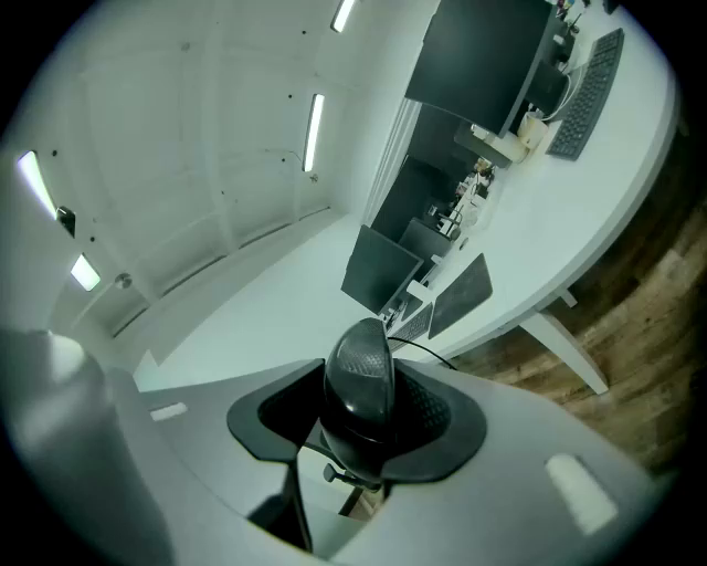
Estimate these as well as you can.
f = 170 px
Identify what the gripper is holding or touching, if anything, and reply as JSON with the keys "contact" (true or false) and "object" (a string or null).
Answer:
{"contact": true, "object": "black computer mouse"}
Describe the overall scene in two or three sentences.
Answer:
This is a tilted fisheye view of an office-like room with white walls, a pale ceiling and bright strip lights. A white desk on the right holds dark monitors, keyboards, a dark mat and assorted small items. In the foreground, a grey gripper with black fingertips has a black computer mouse between them.
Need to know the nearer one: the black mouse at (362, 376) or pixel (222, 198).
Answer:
the black mouse at (362, 376)
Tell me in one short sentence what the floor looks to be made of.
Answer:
The floor looks like brown wood or wood-effect planks.
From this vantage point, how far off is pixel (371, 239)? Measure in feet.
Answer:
2.5ft
